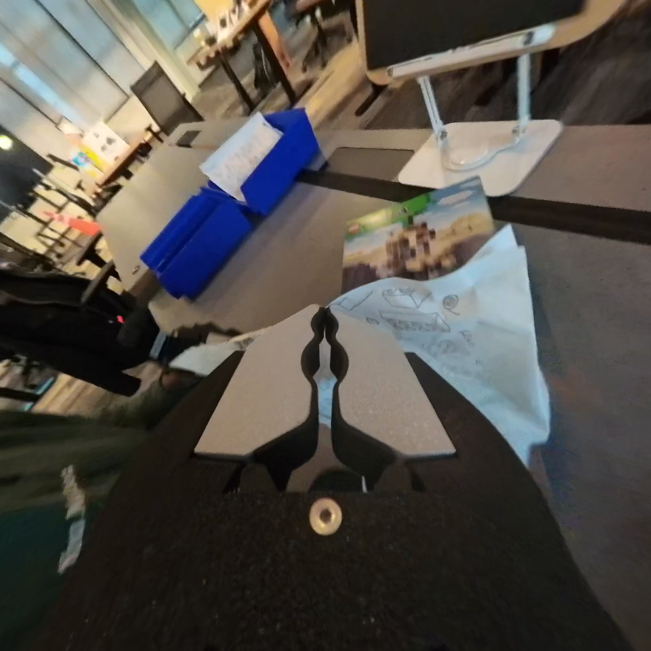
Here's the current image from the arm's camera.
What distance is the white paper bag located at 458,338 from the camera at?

approximately 0.266 metres

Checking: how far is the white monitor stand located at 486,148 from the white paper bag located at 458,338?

approximately 0.411 metres

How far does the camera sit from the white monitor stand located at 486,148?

approximately 0.474 metres

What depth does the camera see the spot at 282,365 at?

approximately 0.090 metres

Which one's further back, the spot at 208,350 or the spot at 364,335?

the spot at 208,350

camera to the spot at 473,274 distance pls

approximately 0.279 metres

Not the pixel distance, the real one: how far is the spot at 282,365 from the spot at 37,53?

approximately 8.337 metres

